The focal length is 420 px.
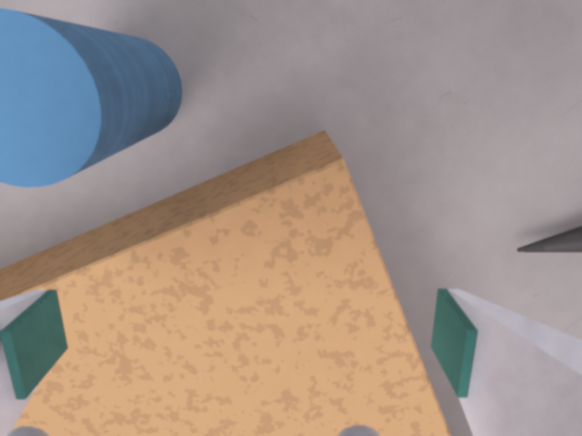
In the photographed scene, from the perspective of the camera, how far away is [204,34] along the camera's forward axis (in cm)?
16.0

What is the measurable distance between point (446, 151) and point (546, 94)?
0.044 m

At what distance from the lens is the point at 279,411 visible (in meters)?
0.147

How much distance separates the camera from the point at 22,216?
183mm

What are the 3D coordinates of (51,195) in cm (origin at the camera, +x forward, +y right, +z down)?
(18.0, -10.3, -1.0)

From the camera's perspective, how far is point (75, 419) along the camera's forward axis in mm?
146

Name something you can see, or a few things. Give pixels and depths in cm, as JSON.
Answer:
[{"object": "cylinder", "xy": [75, 96], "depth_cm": 9.1}, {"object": "box", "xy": [232, 313], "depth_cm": 13.3}]

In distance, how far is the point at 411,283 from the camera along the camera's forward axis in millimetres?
197

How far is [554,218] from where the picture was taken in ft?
0.615

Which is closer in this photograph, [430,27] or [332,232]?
[332,232]

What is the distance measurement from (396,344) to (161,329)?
77 mm

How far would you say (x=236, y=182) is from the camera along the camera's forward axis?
0.149m

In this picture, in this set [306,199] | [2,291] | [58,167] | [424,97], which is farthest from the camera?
[424,97]

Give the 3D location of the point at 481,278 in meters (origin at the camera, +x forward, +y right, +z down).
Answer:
(0.197, 0.090, 0.028)

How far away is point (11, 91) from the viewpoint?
0.298 ft

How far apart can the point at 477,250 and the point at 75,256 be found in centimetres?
16.7

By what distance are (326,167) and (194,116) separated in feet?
0.252
